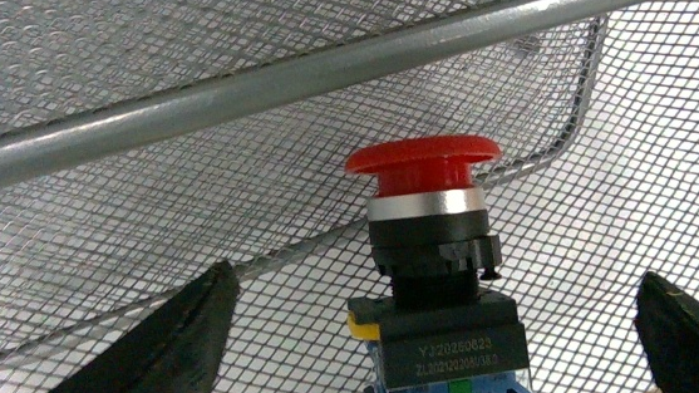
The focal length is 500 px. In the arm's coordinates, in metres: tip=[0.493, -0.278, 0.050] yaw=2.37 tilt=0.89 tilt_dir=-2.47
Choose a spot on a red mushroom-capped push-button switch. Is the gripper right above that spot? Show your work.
Red mushroom-capped push-button switch: pixel (434, 231)
Where the gripper would land: (412, 275)
Error right in the image ~ 0.004 m
Error up in the image ~ 0.010 m
Image right, in the arm's axes = (cos(yaw), sin(yaw)) = (cos(2.37), sin(2.37)) = (-0.717, 0.697)
Image up, in the arm's axes = (-sin(yaw), cos(yaw)) = (-0.697, -0.717)
Move = error right * image right + error up * image up = 0.004 * (-0.717, 0.697) + 0.010 * (-0.697, -0.717) = (-0.010, -0.004) m
Target = tip + move = (0.493, -0.278) + (-0.010, -0.004) = (0.483, -0.282) m
Distance to move = sqrt((-0.010)**2 + (-0.004)**2) = 0.011 m
Lined up (within 0.02 m)? 0.011 < 0.02, so yes
